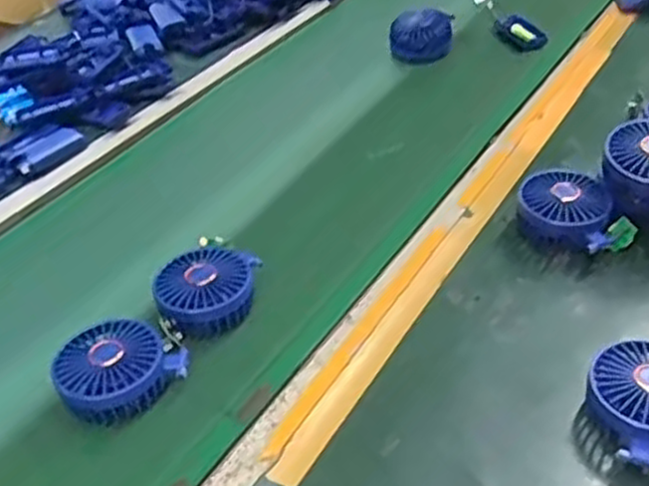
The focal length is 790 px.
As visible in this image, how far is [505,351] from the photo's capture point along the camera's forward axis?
0.667 m

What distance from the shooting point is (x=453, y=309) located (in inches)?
27.39

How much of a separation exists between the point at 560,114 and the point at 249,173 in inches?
15.27

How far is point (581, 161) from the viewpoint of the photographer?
86.1cm

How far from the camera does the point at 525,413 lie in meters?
0.611

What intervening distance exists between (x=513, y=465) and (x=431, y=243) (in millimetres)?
243

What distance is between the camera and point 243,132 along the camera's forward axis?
0.947m

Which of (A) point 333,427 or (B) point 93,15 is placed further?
(B) point 93,15

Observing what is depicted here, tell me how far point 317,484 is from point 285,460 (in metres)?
0.030

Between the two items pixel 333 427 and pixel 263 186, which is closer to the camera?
pixel 333 427

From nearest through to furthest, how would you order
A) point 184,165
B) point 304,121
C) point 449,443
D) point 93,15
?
point 449,443, point 184,165, point 304,121, point 93,15

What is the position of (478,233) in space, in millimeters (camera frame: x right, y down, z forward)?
(149, -9, 760)

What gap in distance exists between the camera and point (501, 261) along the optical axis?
741mm

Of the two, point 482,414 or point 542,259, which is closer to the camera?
point 482,414

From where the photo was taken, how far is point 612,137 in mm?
725

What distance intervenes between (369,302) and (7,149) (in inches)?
20.22

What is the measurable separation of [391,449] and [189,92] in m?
0.612

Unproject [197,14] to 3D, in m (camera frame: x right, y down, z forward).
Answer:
(-0.189, -0.340, 1.185)

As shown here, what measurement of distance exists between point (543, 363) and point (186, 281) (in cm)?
31.9

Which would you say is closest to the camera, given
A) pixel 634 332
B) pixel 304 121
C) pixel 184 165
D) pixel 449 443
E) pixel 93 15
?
pixel 449 443

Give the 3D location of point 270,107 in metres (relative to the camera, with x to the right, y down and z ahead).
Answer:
(-0.066, -0.165, 0.963)

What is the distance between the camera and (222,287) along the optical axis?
70.3cm

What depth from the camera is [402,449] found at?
0.590 metres
